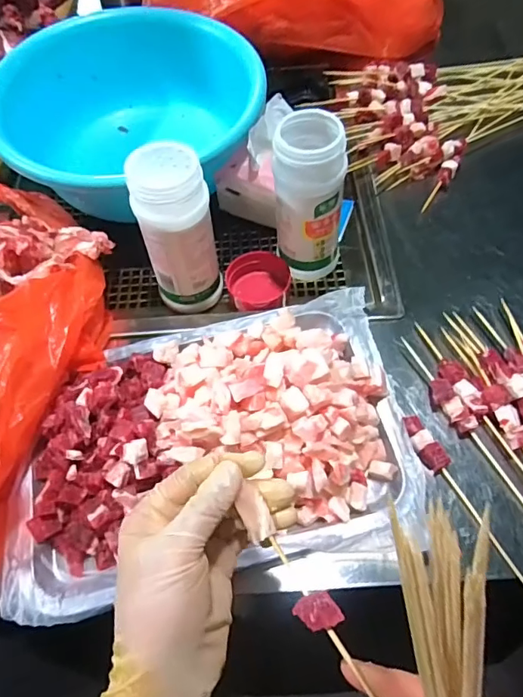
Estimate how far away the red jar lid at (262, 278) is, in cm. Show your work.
Endpoints: (225, 281), (290, 281)
Actual size: about 6.8 cm
Size in the image = 290 - 225 = 65 px
Focal length: about 480 px
Depth = focal length * actual size / size in the image = 480 * 6.8 / 65 = 50.2 cm
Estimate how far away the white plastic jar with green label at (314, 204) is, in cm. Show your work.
Endpoints: (309, 109), (309, 281)
Actual size: about 16.4 cm
Size in the image = 281 - 109 = 172 px
Depth = focal length * actual size / size in the image = 480 * 16.4 / 172 = 45.8 cm
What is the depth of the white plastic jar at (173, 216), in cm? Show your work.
Endpoints: (159, 142), (190, 314)
Actual size: about 15.9 cm
Size in the image = sqrt((190 - 159)^2 + (314 - 142)^2) = 175 px
Depth = focal length * actual size / size in the image = 480 * 15.9 / 175 = 43.6 cm
